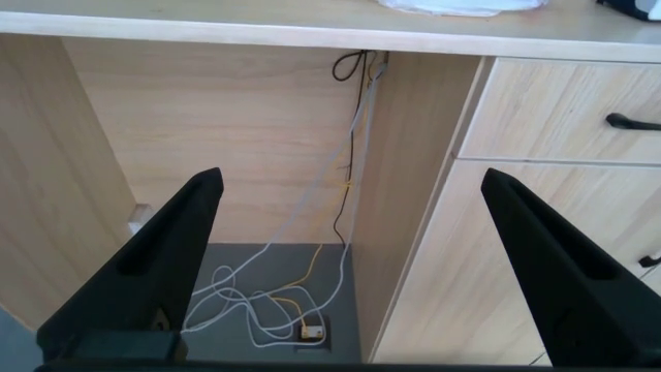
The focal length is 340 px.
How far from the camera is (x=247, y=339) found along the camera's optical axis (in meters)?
1.086

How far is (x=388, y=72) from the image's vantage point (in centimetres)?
76.2

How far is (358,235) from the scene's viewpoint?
1.128 m

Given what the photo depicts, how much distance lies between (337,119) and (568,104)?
645 millimetres

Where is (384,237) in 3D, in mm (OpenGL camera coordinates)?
(117, -109, -790)

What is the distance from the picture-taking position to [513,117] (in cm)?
38.7

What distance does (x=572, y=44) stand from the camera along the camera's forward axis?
0.330 m

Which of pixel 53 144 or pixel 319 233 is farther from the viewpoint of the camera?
pixel 319 233

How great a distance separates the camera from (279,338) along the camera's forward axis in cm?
109.2

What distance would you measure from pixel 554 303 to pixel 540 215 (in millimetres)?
28

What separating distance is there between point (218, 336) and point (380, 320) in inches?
22.56

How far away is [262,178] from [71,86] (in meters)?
0.539

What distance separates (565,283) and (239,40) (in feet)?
0.997

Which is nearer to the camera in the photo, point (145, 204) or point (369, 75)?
point (369, 75)

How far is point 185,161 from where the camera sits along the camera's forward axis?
1.040m

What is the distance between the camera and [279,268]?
1.245 meters

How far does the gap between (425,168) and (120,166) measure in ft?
3.087

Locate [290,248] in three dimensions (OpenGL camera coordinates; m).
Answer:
(-0.164, -0.223, -1.298)

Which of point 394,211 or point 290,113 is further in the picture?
point 290,113

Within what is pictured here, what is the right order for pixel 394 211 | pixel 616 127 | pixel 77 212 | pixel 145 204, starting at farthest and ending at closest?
pixel 145 204
pixel 77 212
pixel 394 211
pixel 616 127

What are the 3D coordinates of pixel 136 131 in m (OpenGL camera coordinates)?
(-0.557, 0.163, -0.958)

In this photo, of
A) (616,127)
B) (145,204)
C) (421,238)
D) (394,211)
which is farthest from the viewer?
(145,204)

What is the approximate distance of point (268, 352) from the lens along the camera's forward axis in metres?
1.069
